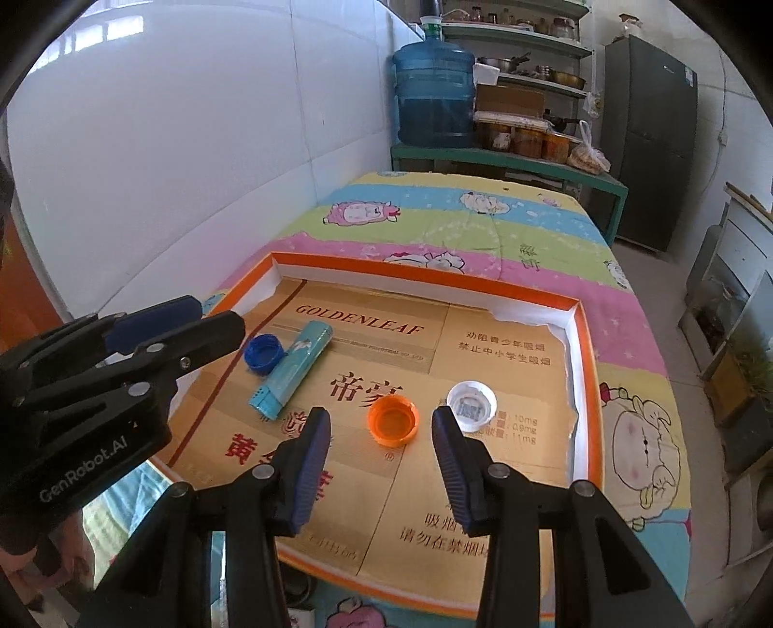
Sweeping your eyes right to left across the picture, which one do you see second, the white cap @ <471, 400> or the blue cap @ <264, 351>?

the blue cap

To push the blue cap @ <264, 351> toward the orange cap @ <393, 417>, which side of the blue cap @ <264, 351> does my hand go on, right or left, from the camera's view?

left

If each half of the frame held a separate inventory, which half's inventory, left or right, would contain the shallow orange-rimmed box @ <530, 306>?

right

